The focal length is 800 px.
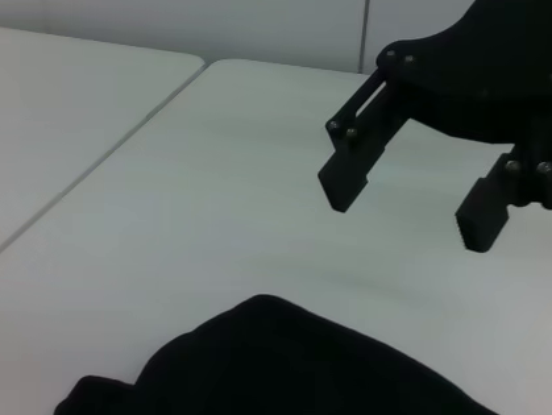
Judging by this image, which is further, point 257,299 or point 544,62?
point 257,299

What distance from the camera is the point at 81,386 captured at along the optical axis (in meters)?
0.410

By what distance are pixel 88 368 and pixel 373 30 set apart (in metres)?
0.525

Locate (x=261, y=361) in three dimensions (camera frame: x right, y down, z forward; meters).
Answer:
(-0.008, 0.082, 0.432)

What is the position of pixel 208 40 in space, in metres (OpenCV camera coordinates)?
(-0.075, -0.187, 0.885)

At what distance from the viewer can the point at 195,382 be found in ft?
1.370

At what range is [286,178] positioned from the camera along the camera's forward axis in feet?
2.085

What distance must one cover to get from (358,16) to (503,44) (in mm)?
499

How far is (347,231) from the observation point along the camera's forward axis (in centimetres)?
57.0

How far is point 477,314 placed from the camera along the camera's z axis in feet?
1.622

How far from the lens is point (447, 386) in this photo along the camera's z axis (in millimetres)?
416

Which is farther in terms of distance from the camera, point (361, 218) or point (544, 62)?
point (361, 218)

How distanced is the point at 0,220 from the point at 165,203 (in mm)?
118

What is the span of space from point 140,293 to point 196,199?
4.89 inches

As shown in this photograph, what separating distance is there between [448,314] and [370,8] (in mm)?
427

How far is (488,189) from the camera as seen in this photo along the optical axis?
12.63 inches

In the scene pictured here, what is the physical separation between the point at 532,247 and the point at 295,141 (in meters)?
0.221

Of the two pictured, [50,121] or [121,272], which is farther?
[50,121]

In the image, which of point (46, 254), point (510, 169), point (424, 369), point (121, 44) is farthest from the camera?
point (121, 44)

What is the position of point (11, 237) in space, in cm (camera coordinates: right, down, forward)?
(-18.1, 2.1, 54.0)

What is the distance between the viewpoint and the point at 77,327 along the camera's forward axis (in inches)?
18.17

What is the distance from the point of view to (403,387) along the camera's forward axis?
0.417m

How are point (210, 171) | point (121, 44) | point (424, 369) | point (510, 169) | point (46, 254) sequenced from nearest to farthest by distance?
point (510, 169) < point (424, 369) < point (46, 254) < point (210, 171) < point (121, 44)
